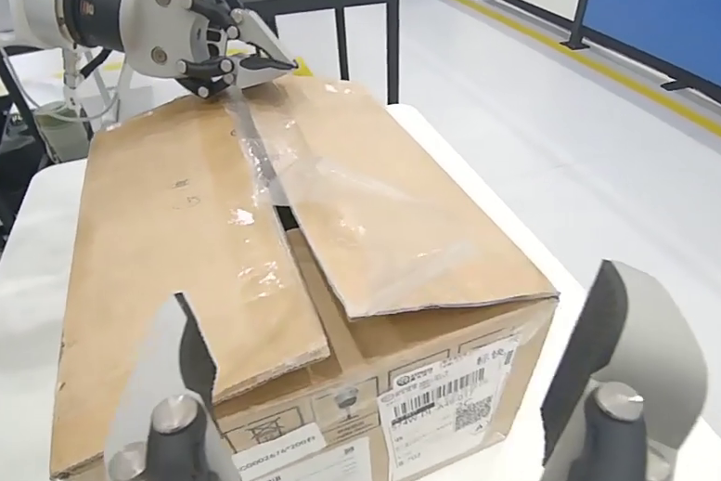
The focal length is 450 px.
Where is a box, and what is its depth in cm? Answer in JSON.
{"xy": [377, 340], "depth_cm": 21.8}
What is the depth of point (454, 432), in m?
0.302
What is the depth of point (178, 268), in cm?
24.4
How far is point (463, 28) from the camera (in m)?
2.844
